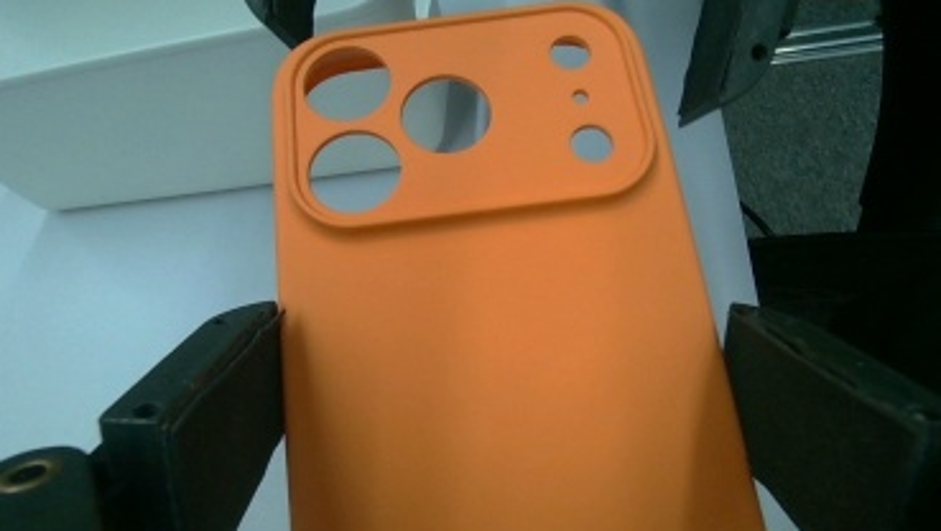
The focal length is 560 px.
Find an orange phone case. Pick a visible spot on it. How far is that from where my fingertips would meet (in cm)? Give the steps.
Where the fingertips would meet: at (488, 338), depth ~ 11.4 cm
Orange phone case: at (518, 468), depth ~ 8.1 cm
Forward = object depth - fingertip depth = 8.1 - 11.4 = -3.3 cm
Right of the fingertips ~ 0.2 cm
Down from the fingertips ~ 1.7 cm
Straight-line distance = sqrt(forward**2 + right**2 + down**2) = sqrt((-3.3)**2 + 0.2**2 + 1.7**2) = 3.7 cm
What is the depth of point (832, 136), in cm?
98.9
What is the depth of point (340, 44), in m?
0.101
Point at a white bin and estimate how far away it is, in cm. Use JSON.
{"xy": [116, 116], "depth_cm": 25.9}
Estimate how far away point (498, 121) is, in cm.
9.6
